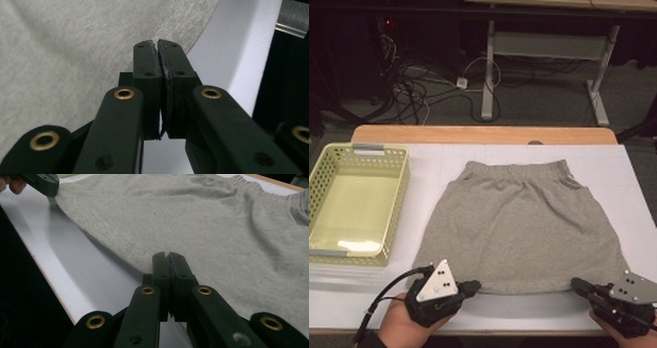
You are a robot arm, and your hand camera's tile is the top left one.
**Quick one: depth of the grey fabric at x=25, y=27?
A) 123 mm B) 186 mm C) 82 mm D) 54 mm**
B) 186 mm

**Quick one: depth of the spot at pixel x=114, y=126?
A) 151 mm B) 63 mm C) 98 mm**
B) 63 mm

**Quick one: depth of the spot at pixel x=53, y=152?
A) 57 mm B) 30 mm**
A) 57 mm

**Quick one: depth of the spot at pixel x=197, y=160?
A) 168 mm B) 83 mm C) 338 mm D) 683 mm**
B) 83 mm

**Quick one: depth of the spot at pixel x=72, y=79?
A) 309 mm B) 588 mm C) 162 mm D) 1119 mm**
C) 162 mm

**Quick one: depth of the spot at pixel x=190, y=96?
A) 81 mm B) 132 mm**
A) 81 mm

